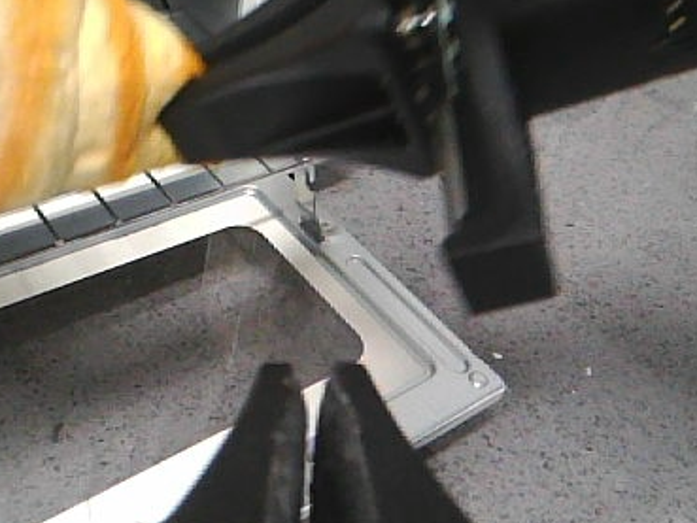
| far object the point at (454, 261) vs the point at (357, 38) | point at (357, 38) |
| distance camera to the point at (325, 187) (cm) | 49.3 |
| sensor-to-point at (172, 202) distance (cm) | 39.4 |
